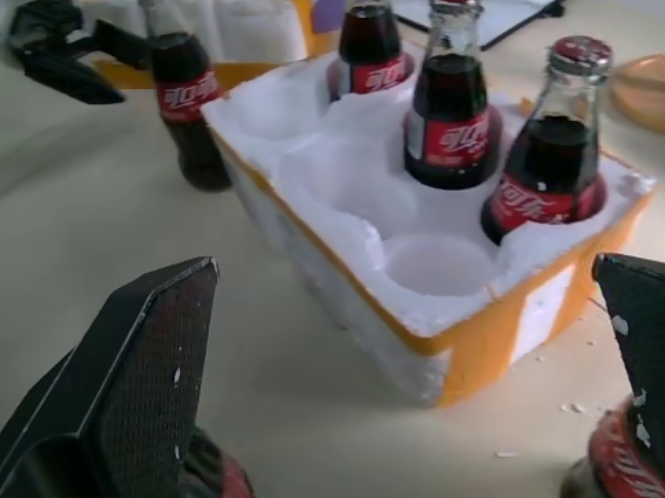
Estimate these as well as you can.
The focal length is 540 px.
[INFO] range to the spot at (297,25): 52.5 cm
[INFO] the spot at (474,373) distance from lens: 29.0 cm
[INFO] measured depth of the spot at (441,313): 23.9 cm
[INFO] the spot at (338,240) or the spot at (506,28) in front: the spot at (338,240)
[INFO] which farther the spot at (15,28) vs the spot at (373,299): the spot at (15,28)
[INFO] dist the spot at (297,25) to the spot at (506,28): 23.8 cm
